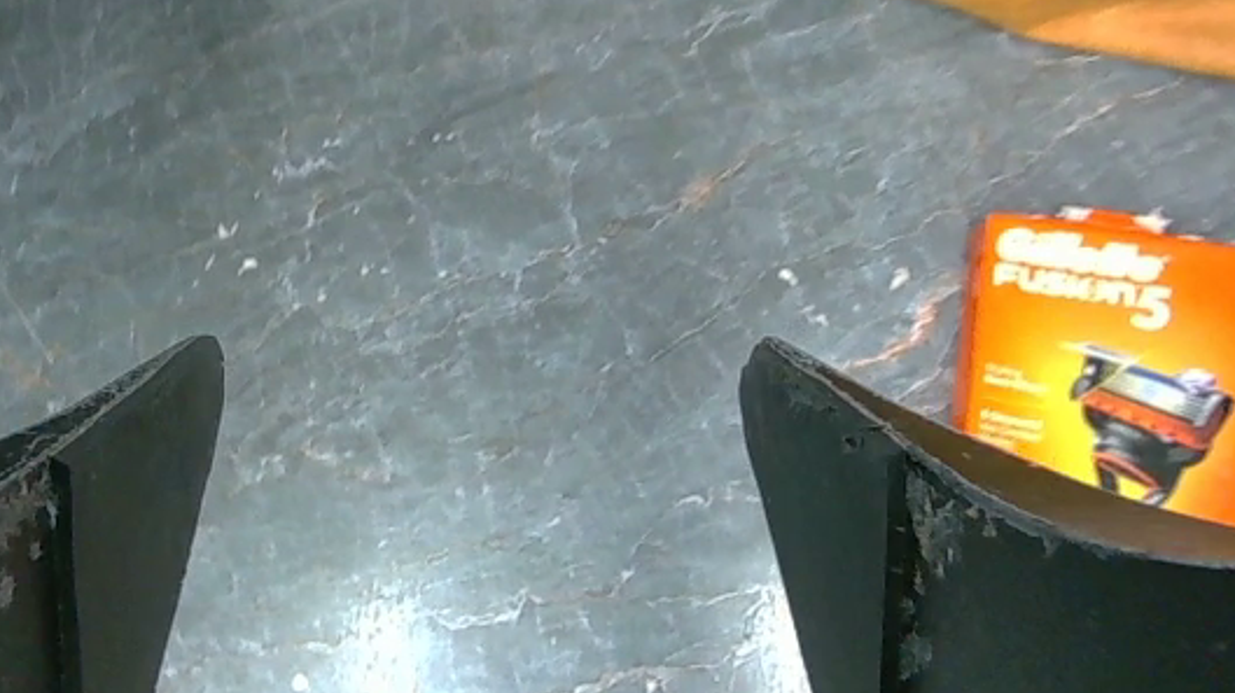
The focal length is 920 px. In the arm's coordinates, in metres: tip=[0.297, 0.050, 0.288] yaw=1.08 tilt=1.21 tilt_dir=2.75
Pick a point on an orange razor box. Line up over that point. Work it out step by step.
Orange razor box: pixel (1103, 365)
Going straight down, the gripper lands at: (632, 473)
Gap right in the image ≈ 0.188 m
Gap up in the image ≈ 0.034 m
Image right, in the arm's axes = (cos(yaw), sin(yaw)) = (cos(1.08), sin(1.08)) = (0.471, 0.882)
Image up, in the arm's axes = (-sin(yaw), cos(yaw)) = (-0.882, 0.471)
Move = gap right · image right + gap up · image up = 0.188 · (0.471, 0.882) + 0.034 · (-0.882, 0.471) = (0.059, 0.182) m
Goal = tip + move = (0.297, 0.050) + (0.059, 0.182) = (0.356, 0.232) m
Length of the move = √(0.059² + 0.182²) = 0.191 m
Lined up before moving (within 0.02 m)? 0.191 ≥ 0.02, so no
